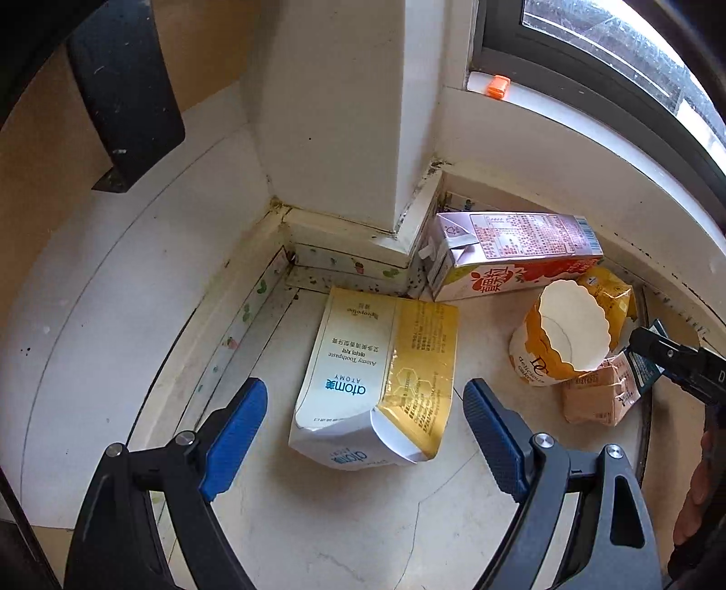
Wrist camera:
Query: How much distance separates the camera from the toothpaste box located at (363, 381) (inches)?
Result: About 6in from the camera.
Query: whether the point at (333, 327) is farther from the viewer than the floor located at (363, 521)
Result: yep
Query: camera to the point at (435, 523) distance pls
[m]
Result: It's 0.12m away.
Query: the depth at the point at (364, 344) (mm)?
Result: I'd say 176mm.
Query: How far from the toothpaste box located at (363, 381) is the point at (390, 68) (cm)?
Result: It comes to 16cm.
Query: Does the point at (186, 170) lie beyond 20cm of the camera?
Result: nope
